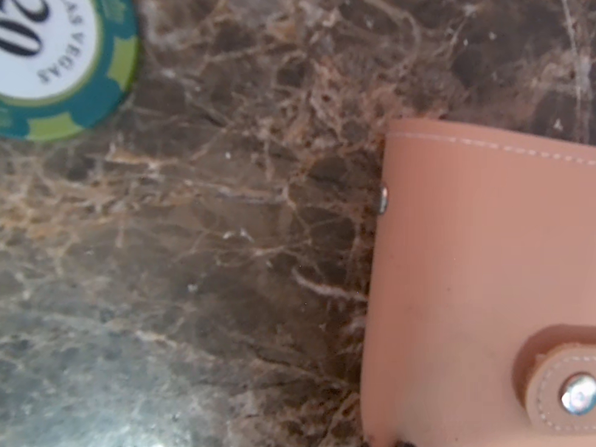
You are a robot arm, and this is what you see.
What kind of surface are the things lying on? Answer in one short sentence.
They are lying on a brown, marble-patterned surface with pale veins.
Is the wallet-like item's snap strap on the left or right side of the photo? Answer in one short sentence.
The snap strap is on the right side of the photo.
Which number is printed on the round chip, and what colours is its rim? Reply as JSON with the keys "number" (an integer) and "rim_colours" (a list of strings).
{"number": 20, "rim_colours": ["teal", "light green"]}
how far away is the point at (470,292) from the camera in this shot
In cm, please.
Maybe 8.2 cm.
